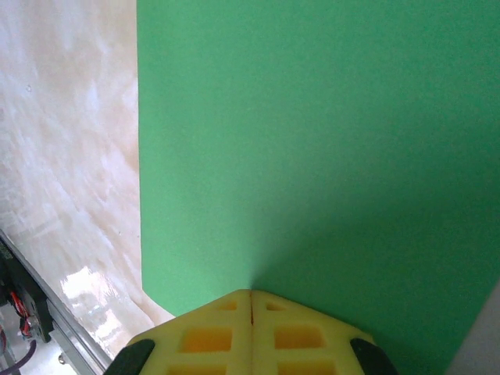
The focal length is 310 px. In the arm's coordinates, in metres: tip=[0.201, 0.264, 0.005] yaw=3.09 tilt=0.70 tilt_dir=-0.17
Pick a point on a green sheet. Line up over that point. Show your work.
Green sheet: pixel (320, 134)
Where the gripper would land: (252, 306)
Gap right in the image: about 0.018 m
Gap up in the image: about 0.055 m
Image right, in the arm's axes = (cos(yaw), sin(yaw)) = (cos(3.09), sin(3.09)) = (-0.999, 0.052)
Image up, in the arm's axes = (-sin(yaw), cos(yaw)) = (-0.052, -0.999)
Move = gap right * image right + gap up * image up = 0.018 * (-0.999, 0.052) + 0.055 * (-0.052, -0.999) = (-0.021, -0.054) m
Goal = tip + move = (0.201, 0.264) + (-0.021, -0.054) = (0.180, 0.210) m
Length of the move = sqrt((-0.021)^2 + (-0.054)^2) = 0.058 m
Already lined up (within 0.02 m)? 0.058 >= 0.02, so no
